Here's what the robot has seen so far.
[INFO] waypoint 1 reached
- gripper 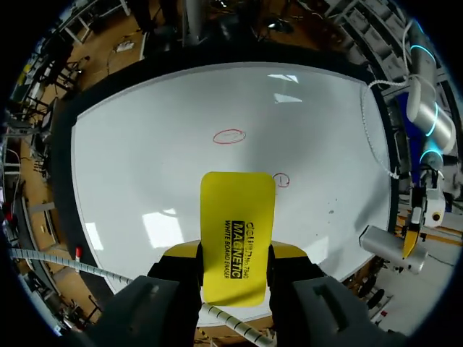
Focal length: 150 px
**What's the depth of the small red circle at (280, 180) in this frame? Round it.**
0.25 m

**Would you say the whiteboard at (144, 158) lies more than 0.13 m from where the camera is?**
Yes

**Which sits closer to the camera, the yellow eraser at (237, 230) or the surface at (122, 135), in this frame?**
The yellow eraser at (237, 230)

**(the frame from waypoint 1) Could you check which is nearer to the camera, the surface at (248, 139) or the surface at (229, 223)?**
The surface at (229, 223)

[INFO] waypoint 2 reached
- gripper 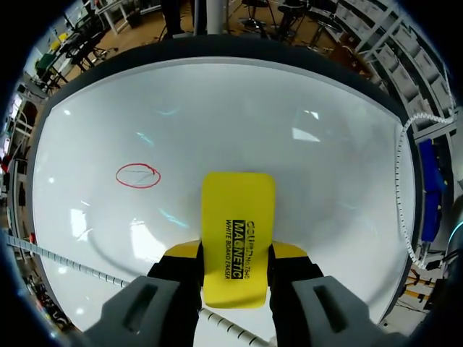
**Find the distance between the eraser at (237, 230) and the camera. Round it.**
0.09 m

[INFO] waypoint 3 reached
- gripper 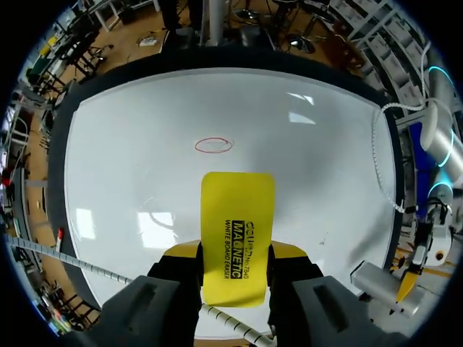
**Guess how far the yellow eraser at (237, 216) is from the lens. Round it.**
0.09 m

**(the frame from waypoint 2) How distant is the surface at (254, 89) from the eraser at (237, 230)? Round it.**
0.14 m

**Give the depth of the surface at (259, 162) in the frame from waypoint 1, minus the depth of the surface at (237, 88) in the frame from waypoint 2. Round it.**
0.11 m

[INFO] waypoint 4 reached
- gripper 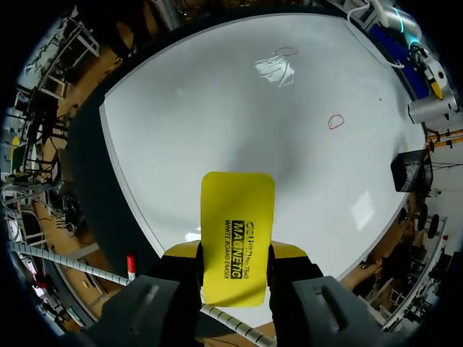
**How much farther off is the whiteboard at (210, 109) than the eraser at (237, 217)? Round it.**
0.12 m

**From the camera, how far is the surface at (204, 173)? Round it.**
0.20 m

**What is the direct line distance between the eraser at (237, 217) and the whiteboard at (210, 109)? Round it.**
0.17 m

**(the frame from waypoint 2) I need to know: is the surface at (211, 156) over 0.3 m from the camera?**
No

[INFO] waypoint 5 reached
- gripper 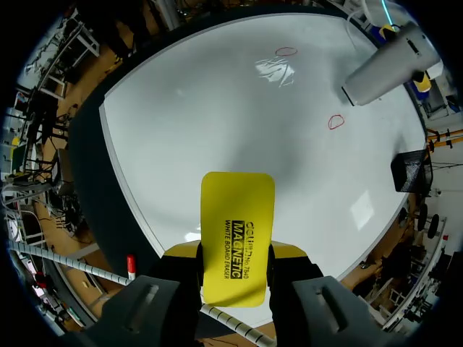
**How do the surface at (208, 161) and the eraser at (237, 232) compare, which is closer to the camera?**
The eraser at (237, 232)

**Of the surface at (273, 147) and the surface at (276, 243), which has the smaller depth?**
The surface at (276, 243)

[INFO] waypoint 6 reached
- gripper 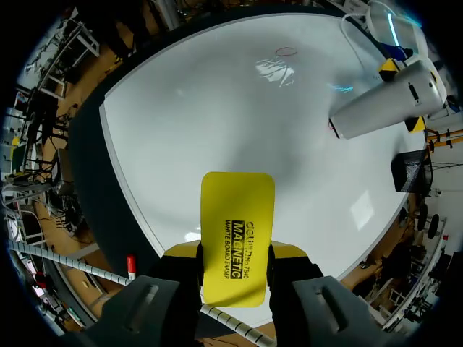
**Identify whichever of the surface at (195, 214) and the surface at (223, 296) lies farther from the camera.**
The surface at (195, 214)

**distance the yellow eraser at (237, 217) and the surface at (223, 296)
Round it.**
0.06 m

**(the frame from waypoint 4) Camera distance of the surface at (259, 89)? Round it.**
0.20 m

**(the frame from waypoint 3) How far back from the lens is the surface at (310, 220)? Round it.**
0.23 m

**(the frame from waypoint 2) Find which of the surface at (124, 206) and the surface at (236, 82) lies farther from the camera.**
The surface at (236, 82)

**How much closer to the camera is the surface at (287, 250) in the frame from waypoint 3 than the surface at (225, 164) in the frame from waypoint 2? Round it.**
0.05 m

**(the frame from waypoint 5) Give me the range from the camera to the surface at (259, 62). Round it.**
0.20 m

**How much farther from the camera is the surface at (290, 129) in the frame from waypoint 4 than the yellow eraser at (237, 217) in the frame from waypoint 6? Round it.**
0.11 m

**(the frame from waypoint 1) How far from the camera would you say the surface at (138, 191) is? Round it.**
0.23 m

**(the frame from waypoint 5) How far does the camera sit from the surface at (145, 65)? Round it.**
0.21 m

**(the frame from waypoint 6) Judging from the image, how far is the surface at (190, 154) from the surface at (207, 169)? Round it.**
0.03 m

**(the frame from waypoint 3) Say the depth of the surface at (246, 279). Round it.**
0.08 m

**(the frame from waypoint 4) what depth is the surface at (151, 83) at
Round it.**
0.21 m

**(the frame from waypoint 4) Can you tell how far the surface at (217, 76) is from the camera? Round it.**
0.21 m

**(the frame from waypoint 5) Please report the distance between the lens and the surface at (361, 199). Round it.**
0.20 m

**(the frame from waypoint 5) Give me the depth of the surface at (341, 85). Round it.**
0.20 m

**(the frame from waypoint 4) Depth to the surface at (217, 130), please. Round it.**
0.20 m

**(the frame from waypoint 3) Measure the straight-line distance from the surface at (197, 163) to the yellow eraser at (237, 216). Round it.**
0.15 m

